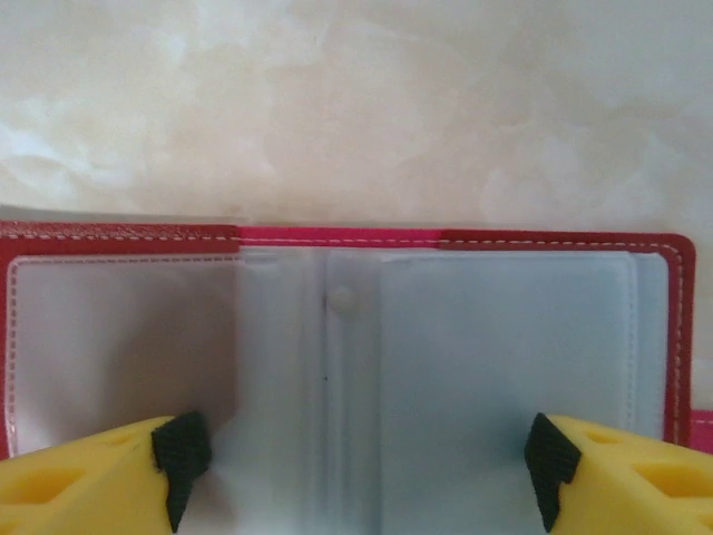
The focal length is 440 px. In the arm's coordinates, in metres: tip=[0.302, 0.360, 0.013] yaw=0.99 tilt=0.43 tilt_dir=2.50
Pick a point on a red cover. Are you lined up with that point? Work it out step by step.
Red cover: pixel (23, 239)
Where the gripper would land: (359, 437)
Error right in the image ≈ -0.070 m
Error up in the image ≈ 0.043 m
Image right, in the arm's axes = (cos(yaw), sin(yaw)) = (cos(0.99), sin(0.99)) = (0.549, 0.836)
Image up, in the arm's axes = (-sin(yaw), cos(yaw)) = (-0.836, 0.549)
Move = error right * image right + error up * image up = -0.070 * (0.549, 0.836) + 0.043 * (-0.836, 0.549) = (-0.074, -0.035) m
Goal = tip + move = (0.302, 0.360) + (-0.074, -0.035) = (0.228, 0.325) m
Distance to move = sqrt((-0.074)^2 + (-0.035)^2) = 0.082 m
Lined up (within 0.02 m)? 0.082 >= 0.02, so no
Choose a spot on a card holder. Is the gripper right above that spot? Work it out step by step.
Card holder: pixel (370, 383)
Where the gripper would land: (359, 437)
Error right in the image ≈ 0.003 m
Error up in the image ≈ 0.012 m
Image right, in the arm's axes = (cos(yaw), sin(yaw)) = (cos(0.99), sin(0.99)) = (0.549, 0.836)
Image up, in the arm's axes = (-sin(yaw), cos(yaw)) = (-0.836, 0.549)
Move = error right * image right + error up * image up = 0.003 * (0.549, 0.836) + 0.012 * (-0.836, 0.549) = (-0.008, 0.009) m
Goal = tip + move = (0.302, 0.360) + (-0.008, 0.009) = (0.294, 0.369) m
Distance to move = sqrt((-0.008)^2 + 0.009^2) = 0.012 m
Lined up (within 0.02 m)? 0.012 < 0.02, so yes
